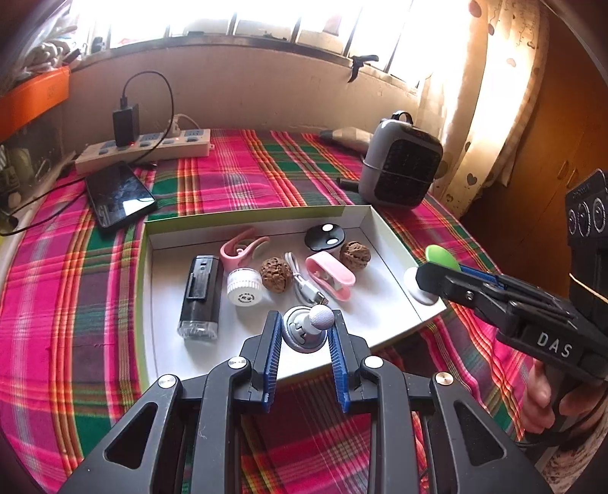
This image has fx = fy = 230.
Let me check the distance from the surface at 422,244 to the surface at 351,398.
29.3 centimetres.
The surface at 229,319 — depth?
16.7 centimetres.
distance the surface at 283,366 and the surface at 265,62
54.5 centimetres.
Can you tell how far the surface at 300,283 is from the camera?
19.2 centimetres.
What's the depth of the surface at 283,366 in this frame?
15.3 centimetres.
